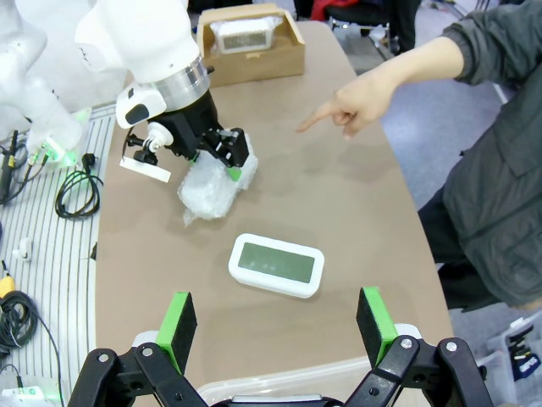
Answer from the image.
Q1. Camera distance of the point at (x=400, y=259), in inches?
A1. 19.1 inches

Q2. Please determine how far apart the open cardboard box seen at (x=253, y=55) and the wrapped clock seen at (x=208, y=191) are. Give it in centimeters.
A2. 35.5 centimeters

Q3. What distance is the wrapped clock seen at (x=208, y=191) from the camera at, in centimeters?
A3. 46.8 centimeters

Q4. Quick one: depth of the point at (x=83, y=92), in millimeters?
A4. 1711 millimeters

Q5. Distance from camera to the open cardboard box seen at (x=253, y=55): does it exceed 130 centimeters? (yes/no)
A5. no

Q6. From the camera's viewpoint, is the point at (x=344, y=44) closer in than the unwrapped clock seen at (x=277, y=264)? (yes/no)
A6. no

